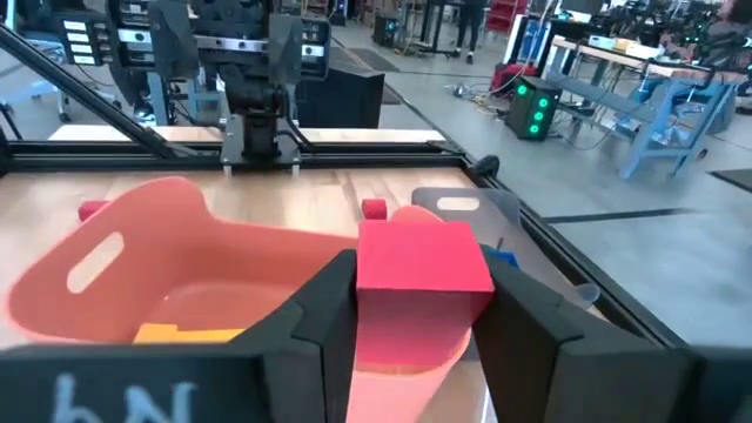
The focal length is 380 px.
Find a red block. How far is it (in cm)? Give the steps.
Pixel: (423, 261)
Endpoints: (357, 294), (491, 294)
Span in the image = 491 - 357 = 134 px
Real span: about 3.0 cm
Depth = focal length * real span / span in the image = 380 * 3.0 / 134 = 8.5 cm
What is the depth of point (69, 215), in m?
0.460
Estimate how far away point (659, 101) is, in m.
2.811
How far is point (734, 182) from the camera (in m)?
3.147
